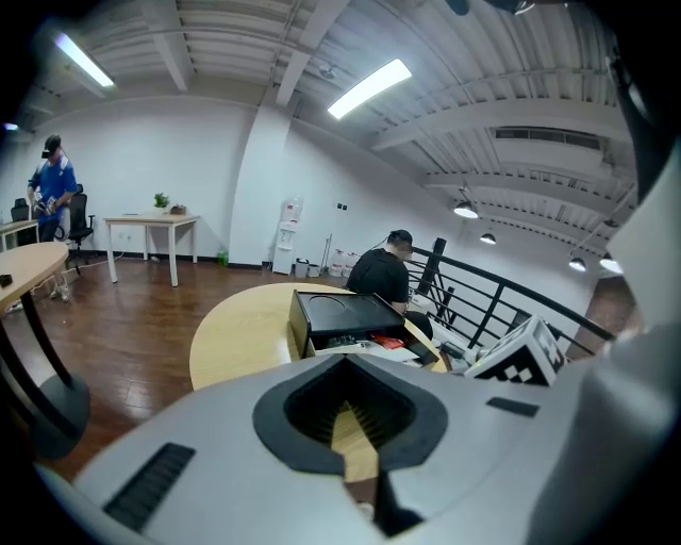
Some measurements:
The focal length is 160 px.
Range to the spot at pixel [399, 165]? Measure in meters. Tell me briefly.
=> 3.04m.
Between the spot at pixel [427, 221] and the spot at pixel [483, 258], what's the distance? Measure in meters. Tell me briefly.
=> About 2.50m.
Kindly provide the distance between the spot at pixel [399, 165] and the spot at pixel [326, 184]. Measure in meters. Tell me briefly.
=> Around 1.78m.
What's the range from the camera to the spot at pixel [427, 221]? Measure in meters. Tell me briefly.
=> Around 4.12m.
Compare the spot at pixel [326, 184] with the spot at pixel [483, 258]: which one is closer to the camera? Answer in a sentence.
=> I'd say the spot at pixel [326, 184].
